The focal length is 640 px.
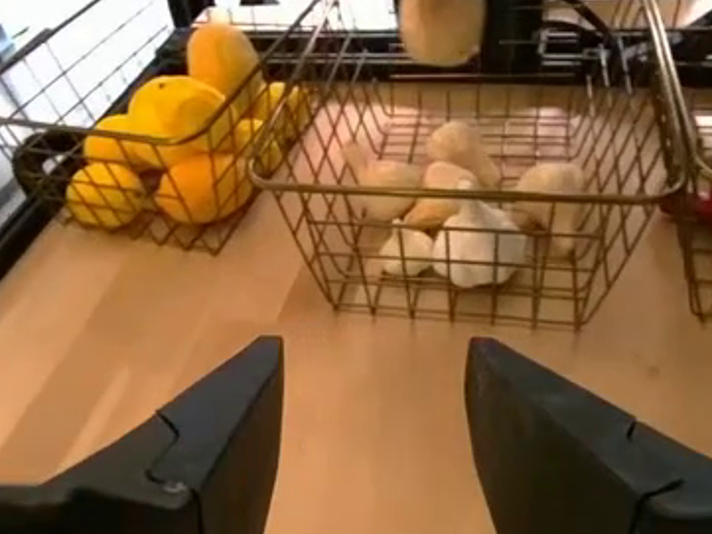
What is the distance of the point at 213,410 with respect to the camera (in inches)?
3.13

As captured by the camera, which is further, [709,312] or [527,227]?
[527,227]

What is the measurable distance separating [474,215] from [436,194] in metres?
0.095

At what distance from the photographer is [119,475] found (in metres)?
0.062

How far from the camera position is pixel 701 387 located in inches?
14.03

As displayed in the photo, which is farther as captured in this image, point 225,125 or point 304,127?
point 304,127

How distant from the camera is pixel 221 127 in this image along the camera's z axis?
47.2cm

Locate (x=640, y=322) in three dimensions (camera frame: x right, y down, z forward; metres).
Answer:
(0.168, 0.033, 0.391)

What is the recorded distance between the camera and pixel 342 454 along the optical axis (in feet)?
1.152

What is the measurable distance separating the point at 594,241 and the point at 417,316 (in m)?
0.133

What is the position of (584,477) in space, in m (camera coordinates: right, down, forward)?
(0.025, 0.023, 0.072)

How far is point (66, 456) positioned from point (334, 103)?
38.9 centimetres

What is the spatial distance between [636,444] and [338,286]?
1.208 ft

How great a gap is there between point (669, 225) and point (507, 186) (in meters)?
0.113

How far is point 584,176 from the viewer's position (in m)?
0.477

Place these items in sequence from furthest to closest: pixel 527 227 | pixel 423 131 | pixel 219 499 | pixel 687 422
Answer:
pixel 423 131
pixel 527 227
pixel 687 422
pixel 219 499

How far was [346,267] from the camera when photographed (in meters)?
0.450

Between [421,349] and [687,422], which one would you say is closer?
[687,422]

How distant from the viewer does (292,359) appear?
40.0 centimetres

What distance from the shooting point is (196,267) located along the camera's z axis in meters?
0.469

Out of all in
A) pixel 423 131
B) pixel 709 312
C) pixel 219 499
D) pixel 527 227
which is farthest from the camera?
pixel 423 131

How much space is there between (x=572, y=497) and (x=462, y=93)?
55.4 centimetres

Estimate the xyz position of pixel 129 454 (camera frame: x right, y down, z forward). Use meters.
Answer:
(-0.024, 0.020, 0.067)
